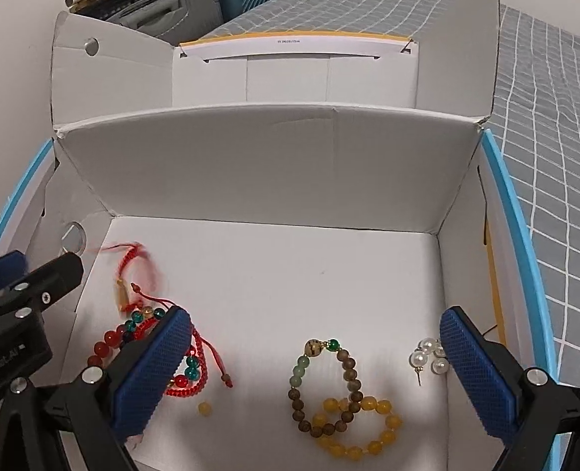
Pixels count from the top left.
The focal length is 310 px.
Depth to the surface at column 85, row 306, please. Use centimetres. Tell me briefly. The distance between the lens and the surface at column 85, row 306 is 24.4 cm.
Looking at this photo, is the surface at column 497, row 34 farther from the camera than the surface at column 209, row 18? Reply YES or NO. NO
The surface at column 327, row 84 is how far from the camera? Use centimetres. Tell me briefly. The distance between the lens and the surface at column 327, row 84 is 36.2 cm.
